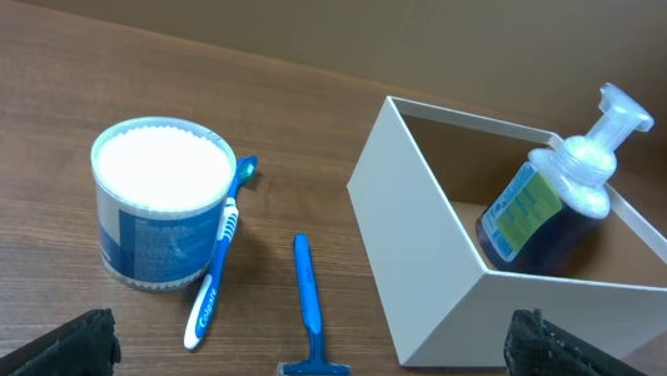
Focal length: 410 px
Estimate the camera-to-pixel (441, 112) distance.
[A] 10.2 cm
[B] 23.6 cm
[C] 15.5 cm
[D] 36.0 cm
[D]
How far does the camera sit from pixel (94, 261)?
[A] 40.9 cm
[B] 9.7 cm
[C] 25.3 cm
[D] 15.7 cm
[C]
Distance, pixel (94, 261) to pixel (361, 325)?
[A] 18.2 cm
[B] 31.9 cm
[A]
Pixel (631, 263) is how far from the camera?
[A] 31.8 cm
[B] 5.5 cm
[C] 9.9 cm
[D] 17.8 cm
[A]
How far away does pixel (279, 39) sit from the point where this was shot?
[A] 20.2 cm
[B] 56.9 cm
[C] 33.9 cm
[B]
